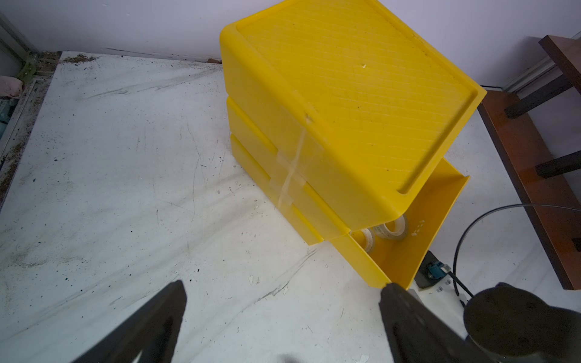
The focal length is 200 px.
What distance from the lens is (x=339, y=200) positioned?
188 mm

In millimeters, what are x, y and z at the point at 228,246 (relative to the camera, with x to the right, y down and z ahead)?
(-90, 101, 325)

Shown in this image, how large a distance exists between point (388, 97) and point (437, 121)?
50 mm

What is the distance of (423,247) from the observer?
25.1 cm

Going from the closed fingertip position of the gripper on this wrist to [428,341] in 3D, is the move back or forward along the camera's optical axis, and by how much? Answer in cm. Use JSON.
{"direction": "back", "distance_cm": 2.5}

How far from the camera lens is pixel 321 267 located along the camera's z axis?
0.338 metres

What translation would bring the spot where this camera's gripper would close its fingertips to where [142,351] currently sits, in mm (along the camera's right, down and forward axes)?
(-48, 4, -27)

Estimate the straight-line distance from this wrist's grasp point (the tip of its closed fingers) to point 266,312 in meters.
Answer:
0.248

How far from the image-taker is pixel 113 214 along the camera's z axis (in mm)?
312

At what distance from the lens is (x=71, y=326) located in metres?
0.259

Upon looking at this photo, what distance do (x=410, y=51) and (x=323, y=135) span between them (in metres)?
0.152

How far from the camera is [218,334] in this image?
283mm

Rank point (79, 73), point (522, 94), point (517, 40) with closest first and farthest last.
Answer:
point (79, 73) → point (517, 40) → point (522, 94)

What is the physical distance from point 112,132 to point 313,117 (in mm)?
381

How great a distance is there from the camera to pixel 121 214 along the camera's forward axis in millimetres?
315

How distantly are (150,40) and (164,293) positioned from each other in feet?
1.651

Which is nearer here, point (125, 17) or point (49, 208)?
point (49, 208)

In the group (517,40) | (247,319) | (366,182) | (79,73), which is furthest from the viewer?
(517,40)

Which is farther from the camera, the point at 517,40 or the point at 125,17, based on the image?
the point at 517,40

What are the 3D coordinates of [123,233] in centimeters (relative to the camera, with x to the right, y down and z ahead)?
(-24.3, 7.7, 30.6)

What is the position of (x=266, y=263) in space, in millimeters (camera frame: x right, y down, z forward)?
(-31, 126, 326)

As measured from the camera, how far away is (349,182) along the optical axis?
161 mm

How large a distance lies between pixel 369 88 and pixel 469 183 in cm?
44.4

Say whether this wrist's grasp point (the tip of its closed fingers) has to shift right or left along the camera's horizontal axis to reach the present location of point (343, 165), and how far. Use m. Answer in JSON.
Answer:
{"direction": "right", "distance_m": 0.044}

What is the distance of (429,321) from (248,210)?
30.1 cm

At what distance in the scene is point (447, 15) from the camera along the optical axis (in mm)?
406
